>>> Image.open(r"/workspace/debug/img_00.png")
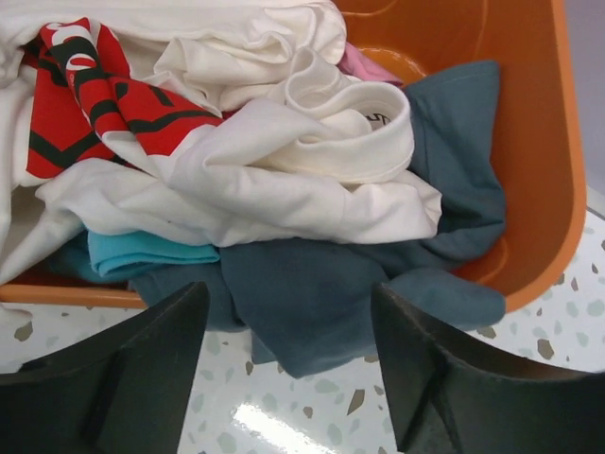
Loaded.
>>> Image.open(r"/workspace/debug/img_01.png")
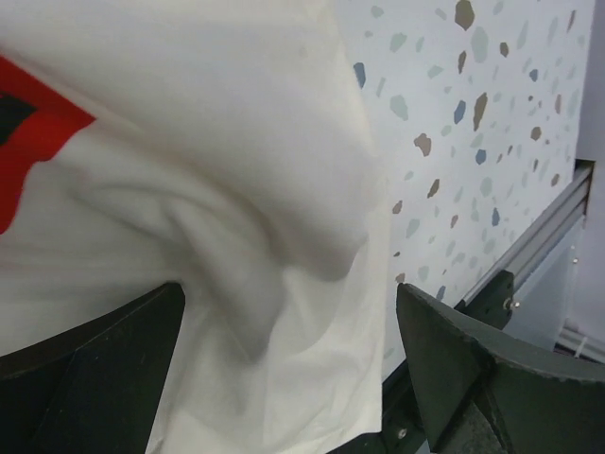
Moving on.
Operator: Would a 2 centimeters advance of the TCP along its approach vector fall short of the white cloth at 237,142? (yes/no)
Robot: Yes
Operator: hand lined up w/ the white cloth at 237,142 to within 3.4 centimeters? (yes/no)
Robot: No
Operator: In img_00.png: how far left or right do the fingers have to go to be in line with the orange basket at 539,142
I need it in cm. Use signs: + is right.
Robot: +15.0
